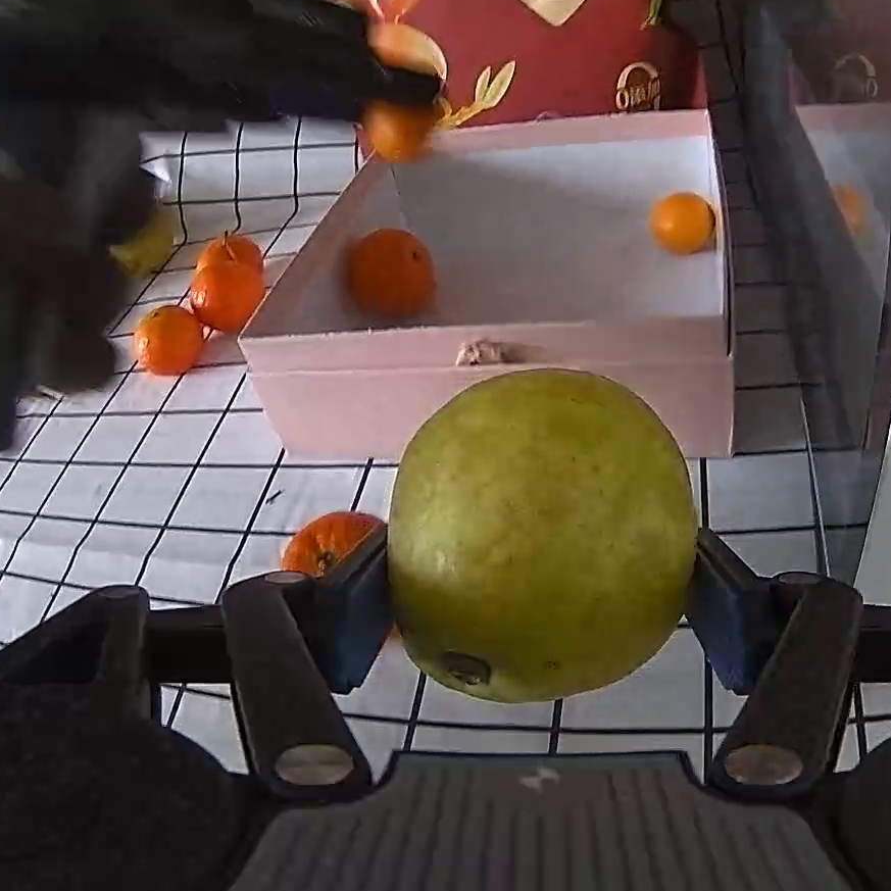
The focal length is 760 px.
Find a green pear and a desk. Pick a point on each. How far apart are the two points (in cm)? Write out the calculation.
Green pear: at (540, 532), depth: about 10.2 cm
Desk: at (124, 491), depth: about 33.4 cm
Offset across the image: about 21.3 cm
Depth offset = 33.4 - 10.2 = 23.2 cm
Straight-line distance = sqrt(offset across the image^2 + depth offset^2) = sqrt(21.3^2 + 23.2^2) = 31.5 cm
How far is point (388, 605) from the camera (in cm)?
11.3
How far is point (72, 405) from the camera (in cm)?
40.0
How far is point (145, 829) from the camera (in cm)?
4.3
